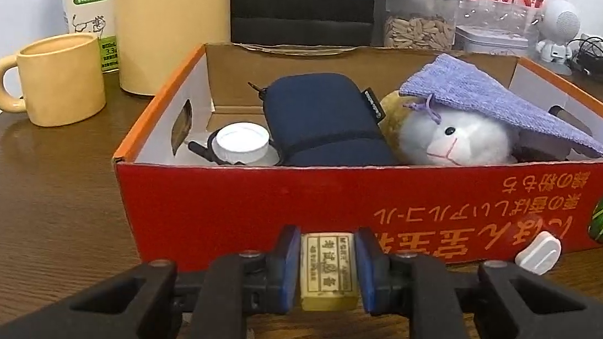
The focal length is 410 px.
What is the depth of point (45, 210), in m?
0.23
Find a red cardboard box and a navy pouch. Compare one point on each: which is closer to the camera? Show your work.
Red cardboard box: at (192, 210), depth ~ 17.3 cm
Navy pouch: at (320, 118), depth ~ 25.4 cm
Compare the depths: 17.3 < 25.4
Closer to the camera: red cardboard box
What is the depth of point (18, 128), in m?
0.34
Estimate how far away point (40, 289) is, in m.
0.17
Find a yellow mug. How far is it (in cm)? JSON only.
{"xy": [60, 70], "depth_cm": 33.1}
